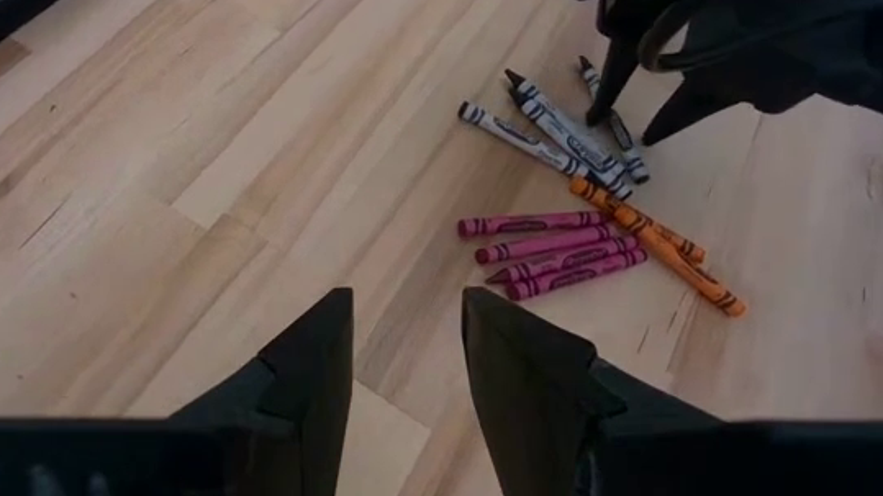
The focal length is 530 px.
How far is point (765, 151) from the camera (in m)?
0.34
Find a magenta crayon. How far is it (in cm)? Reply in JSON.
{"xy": [574, 257], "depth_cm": 27.4}
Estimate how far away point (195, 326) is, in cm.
23.6
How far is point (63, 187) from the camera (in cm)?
25.2
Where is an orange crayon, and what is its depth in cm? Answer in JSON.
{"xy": [585, 189], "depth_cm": 29.5}
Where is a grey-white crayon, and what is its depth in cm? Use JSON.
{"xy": [475, 115], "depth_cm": 30.5}
